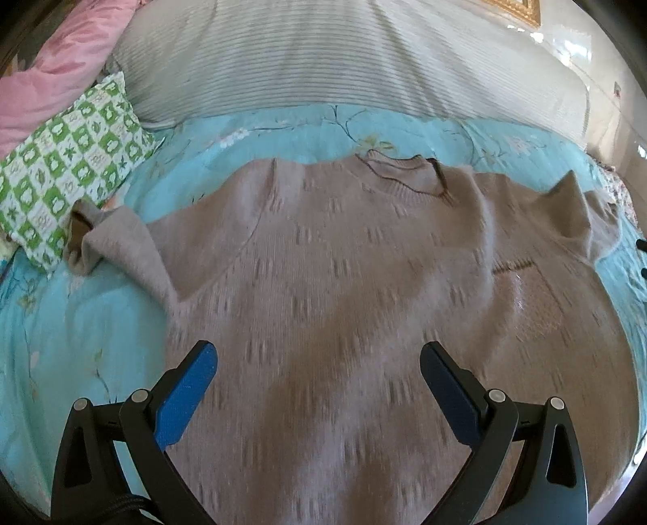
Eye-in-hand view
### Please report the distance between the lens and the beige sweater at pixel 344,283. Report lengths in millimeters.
Approximately 206 mm.

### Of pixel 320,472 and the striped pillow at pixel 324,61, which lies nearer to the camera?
Pixel 320,472.

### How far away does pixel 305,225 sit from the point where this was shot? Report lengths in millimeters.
Approximately 250 mm.

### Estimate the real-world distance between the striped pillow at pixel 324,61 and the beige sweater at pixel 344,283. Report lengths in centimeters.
Approximately 42.9 cm.

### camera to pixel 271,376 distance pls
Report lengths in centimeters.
Approximately 16.7 cm.

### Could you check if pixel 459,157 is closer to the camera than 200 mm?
No.

